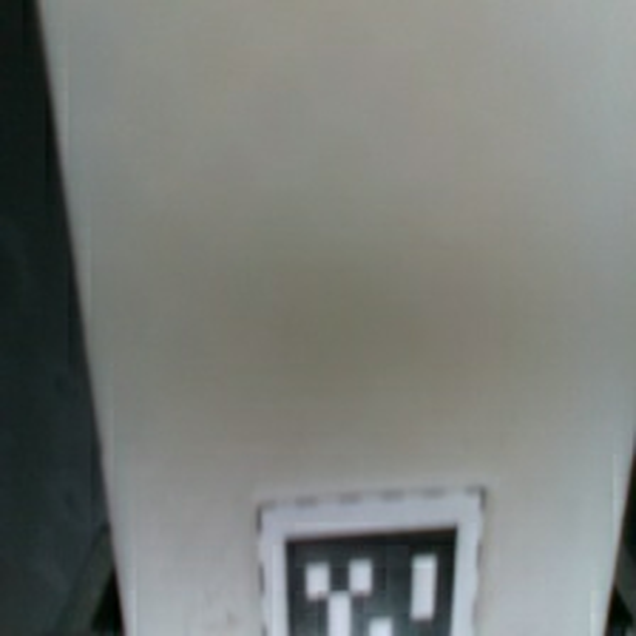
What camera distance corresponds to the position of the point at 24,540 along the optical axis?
242 millimetres

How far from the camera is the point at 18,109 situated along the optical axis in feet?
0.64

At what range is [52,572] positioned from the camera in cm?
24.8

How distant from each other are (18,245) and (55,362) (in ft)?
0.12

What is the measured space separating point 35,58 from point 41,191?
0.03m

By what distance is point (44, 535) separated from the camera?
242 mm

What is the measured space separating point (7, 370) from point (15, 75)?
0.269ft

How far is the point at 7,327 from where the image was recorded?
21.5 centimetres

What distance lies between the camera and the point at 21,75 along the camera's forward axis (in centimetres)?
19.1

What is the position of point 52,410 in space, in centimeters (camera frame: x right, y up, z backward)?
(-13.6, -2.8, -22.6)

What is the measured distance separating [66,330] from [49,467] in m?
0.05

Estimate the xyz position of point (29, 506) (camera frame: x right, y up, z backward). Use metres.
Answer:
(-0.155, -0.058, -0.238)

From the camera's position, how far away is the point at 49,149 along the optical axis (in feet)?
0.65

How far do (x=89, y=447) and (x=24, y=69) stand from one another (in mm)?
106

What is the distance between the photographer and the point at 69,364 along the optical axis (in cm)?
22.2

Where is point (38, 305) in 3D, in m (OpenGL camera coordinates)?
(-0.135, 0.002, -0.214)

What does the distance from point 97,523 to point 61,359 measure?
5.7 cm

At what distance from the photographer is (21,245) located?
0.679 feet
